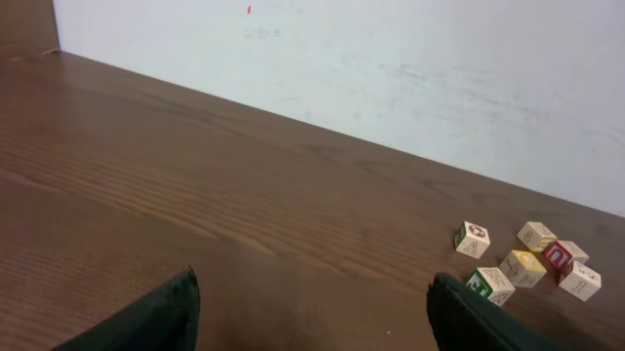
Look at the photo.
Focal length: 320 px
1. Is the whitish block @ (x=580, y=279) less than 57 centimeters from where the fingers end? (yes/no)
yes
2. Is the cream cube @ (x=472, y=242) less than 70 centimeters from where the fingers end? (yes/no)
yes
